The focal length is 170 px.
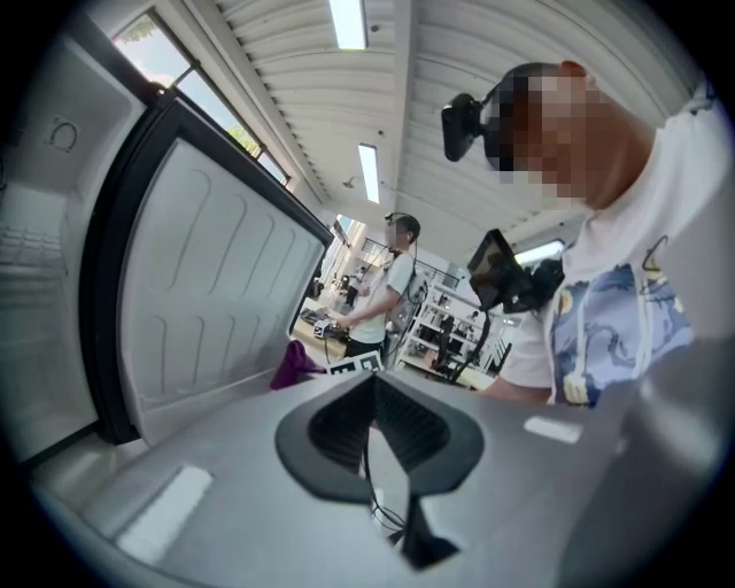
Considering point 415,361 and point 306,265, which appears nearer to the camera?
point 306,265

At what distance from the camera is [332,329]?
1008 millimetres

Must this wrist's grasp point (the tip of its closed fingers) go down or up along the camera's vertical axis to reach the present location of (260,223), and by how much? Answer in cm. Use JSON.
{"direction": "up", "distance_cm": 14.2}

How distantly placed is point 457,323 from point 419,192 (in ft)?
8.938

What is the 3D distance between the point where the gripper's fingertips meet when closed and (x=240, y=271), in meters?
0.229

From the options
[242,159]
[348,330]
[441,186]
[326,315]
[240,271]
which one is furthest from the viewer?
[441,186]

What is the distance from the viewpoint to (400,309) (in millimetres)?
979

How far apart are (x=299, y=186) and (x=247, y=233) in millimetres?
3550

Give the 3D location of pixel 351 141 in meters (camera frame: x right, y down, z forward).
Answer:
(-0.231, -1.918, 1.886)

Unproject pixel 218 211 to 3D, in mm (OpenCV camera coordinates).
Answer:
(-170, -85, 150)

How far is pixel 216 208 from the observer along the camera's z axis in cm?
14.5

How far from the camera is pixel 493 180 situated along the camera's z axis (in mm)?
1499

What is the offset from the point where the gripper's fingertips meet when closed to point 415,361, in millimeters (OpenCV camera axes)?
(860, 1368, 2962)

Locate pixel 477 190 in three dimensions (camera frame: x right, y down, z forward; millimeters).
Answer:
(1328, -1193, 1767)

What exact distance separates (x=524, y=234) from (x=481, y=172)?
1095 mm

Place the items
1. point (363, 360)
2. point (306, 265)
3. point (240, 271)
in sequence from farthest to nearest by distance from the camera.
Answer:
point (306, 265) > point (363, 360) > point (240, 271)

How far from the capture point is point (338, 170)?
2.677 m

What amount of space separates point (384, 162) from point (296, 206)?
2436mm

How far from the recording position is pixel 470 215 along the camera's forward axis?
7.553 ft

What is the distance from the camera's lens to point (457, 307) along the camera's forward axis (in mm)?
3485

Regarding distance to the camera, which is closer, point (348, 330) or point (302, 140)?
point (348, 330)

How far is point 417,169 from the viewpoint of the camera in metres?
1.927

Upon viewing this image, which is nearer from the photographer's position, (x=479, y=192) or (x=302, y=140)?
(x=479, y=192)

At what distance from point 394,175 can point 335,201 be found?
7.079ft

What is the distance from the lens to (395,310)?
0.981m

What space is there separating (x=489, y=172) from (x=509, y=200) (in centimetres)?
47.0

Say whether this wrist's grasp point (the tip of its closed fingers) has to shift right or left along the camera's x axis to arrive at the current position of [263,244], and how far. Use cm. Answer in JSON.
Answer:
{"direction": "left", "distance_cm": 16.6}
